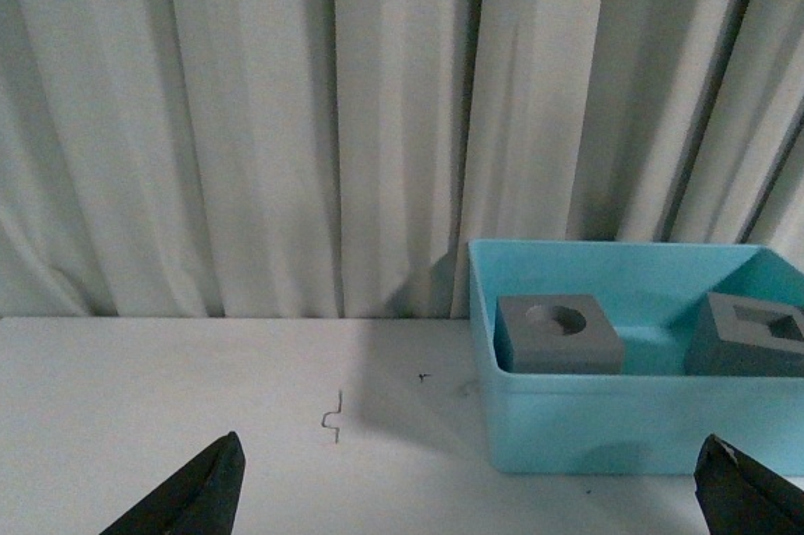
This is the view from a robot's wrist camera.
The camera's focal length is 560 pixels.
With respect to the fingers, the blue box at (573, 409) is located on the right.
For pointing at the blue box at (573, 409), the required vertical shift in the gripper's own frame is down.
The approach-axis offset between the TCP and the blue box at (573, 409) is 24 centimetres.
